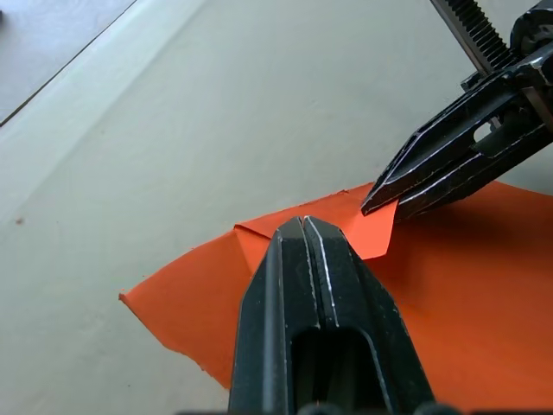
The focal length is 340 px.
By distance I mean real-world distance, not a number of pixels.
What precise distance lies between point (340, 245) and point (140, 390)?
9.8 centimetres

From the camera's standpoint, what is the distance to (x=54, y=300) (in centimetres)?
14.4

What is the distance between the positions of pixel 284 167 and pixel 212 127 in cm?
5.3

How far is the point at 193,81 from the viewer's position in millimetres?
224

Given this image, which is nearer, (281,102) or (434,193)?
(434,193)

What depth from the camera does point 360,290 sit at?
0.06 m

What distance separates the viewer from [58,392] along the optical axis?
124 mm

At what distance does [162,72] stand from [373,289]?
22.0cm

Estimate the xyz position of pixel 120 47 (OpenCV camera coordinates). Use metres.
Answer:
(-0.115, -0.117, 0.249)

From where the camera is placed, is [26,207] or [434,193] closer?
[434,193]

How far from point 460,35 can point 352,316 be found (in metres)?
0.13

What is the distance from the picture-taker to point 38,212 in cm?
17.1

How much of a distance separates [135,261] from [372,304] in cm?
12.0

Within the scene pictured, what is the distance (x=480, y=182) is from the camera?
0.13m

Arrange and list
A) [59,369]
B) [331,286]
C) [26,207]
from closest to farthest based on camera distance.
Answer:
[331,286] < [59,369] < [26,207]

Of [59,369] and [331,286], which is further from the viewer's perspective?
[59,369]

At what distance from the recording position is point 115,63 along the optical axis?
9.43 inches

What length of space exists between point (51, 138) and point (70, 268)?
0.304 ft

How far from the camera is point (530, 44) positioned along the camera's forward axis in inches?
4.91

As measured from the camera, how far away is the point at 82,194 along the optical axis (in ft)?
0.58

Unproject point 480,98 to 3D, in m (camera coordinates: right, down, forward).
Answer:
(0.077, -0.040, 0.127)

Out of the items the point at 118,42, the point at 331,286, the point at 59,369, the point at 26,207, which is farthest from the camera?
the point at 118,42

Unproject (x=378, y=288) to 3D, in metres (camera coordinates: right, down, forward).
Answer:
(0.020, 0.016, 0.067)
